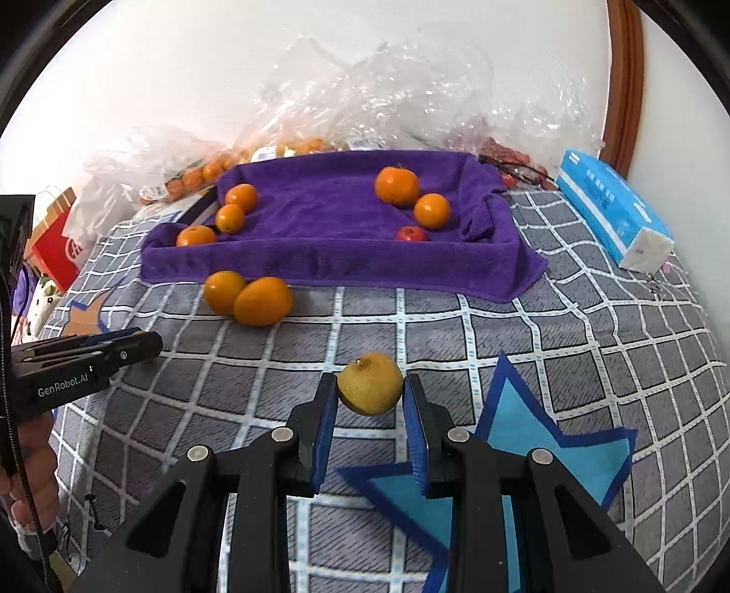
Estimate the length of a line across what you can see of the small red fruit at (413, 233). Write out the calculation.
Physical size: about 2.2 cm
Edges: (397, 233), (426, 233)
Apparent size = 426 - 397 = 29 px
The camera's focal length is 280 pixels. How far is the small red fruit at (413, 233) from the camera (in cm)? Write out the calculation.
Distance = focal length * physical size / apparent size = 280 * 2.2 / 29 = 21.2 cm
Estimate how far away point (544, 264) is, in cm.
18.6
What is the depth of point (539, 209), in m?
0.260
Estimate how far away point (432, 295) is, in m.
0.186
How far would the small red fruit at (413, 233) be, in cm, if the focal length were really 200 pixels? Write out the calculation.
Distance = focal length * physical size / apparent size = 200 * 2.2 / 29 = 15.2 cm
